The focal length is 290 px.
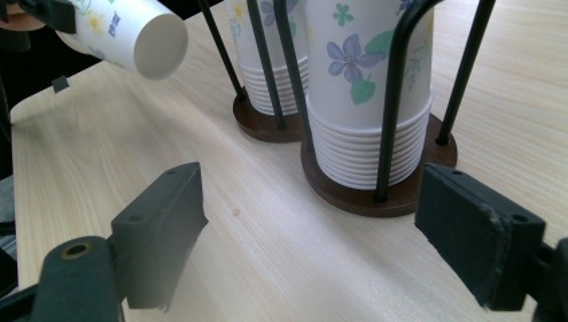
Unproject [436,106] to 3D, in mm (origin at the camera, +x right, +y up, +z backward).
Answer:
(128, 45, -244)

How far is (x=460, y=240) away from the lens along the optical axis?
0.255 feet

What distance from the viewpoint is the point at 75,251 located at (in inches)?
2.40

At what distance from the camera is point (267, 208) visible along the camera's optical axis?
209 millimetres

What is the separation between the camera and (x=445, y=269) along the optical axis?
0.520 ft

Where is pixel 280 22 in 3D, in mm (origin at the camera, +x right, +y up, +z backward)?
(-1, 71, -148)

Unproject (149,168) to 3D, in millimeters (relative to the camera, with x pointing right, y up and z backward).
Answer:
(-122, -7, -265)

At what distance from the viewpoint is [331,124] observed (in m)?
0.160

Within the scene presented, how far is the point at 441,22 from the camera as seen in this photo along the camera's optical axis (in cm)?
32.7

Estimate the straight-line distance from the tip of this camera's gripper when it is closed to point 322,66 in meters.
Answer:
0.061

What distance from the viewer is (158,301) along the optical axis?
6.8 cm

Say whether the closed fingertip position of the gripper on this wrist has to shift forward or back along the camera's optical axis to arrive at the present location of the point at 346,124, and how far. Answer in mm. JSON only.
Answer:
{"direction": "forward", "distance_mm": 41}

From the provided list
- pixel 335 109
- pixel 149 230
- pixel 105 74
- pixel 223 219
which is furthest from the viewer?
pixel 105 74

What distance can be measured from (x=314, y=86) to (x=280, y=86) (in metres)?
0.077

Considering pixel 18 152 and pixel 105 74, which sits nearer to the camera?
pixel 18 152

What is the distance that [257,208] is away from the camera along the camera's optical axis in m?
0.211

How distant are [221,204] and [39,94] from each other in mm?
403

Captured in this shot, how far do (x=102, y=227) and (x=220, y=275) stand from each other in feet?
0.379

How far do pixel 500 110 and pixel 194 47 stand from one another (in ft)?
1.232

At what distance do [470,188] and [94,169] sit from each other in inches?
12.16

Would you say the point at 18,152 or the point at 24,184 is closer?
the point at 24,184

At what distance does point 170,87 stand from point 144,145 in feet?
0.324

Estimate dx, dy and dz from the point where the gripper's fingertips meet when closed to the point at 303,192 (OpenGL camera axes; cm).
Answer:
(0.6, -1.7, -9.9)

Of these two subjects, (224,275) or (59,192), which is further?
(59,192)

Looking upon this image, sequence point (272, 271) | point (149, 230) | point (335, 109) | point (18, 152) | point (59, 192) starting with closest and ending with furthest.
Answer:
point (149, 230), point (335, 109), point (272, 271), point (59, 192), point (18, 152)

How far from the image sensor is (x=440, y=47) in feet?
0.972

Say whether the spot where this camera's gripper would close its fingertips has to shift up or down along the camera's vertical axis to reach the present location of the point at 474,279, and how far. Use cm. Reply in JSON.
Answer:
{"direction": "down", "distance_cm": 2.3}
